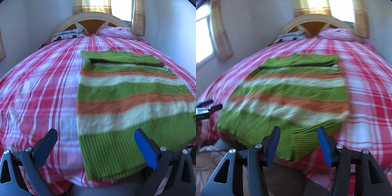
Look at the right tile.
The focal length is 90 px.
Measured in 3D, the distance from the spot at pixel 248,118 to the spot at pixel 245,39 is 213.0 centimeters.
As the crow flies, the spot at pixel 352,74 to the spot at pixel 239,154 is 34.9 centimeters.
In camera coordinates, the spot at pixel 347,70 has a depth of 29.5 centimeters.
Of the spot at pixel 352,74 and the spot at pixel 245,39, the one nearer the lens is the spot at pixel 352,74.
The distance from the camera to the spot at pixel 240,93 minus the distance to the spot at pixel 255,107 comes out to 7.7 centimeters.
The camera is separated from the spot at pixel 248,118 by 20.3 centimeters.
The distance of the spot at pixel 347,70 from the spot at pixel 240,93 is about 40.1 centimeters.
